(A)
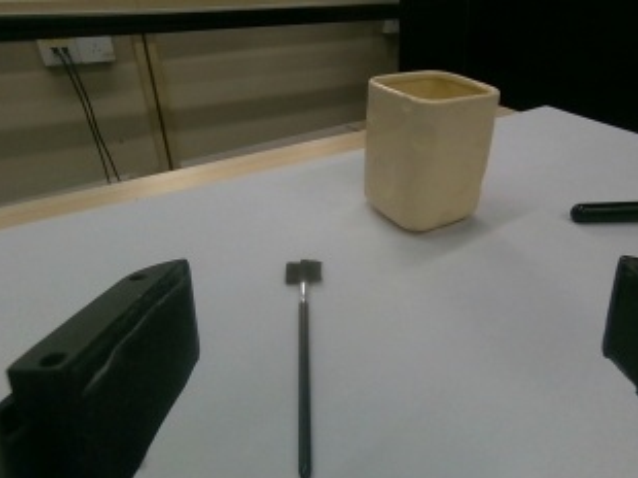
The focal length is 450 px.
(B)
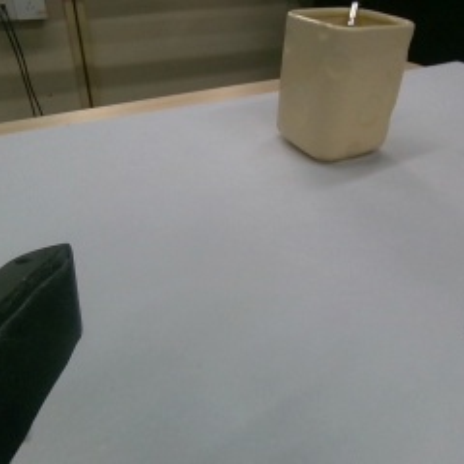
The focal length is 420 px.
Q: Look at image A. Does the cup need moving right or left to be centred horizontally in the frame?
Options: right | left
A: left
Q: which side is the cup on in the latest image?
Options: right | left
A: right
